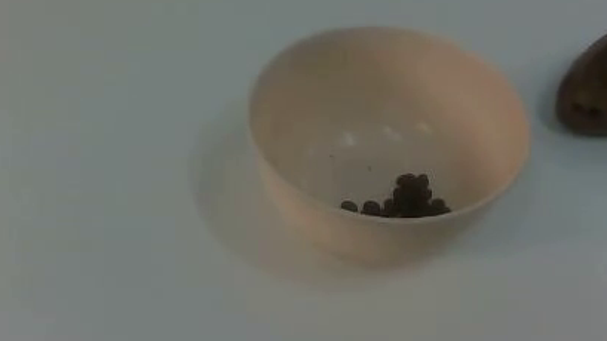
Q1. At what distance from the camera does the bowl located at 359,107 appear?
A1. Approximately 0.541 meters

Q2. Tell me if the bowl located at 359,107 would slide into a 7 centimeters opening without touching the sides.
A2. No

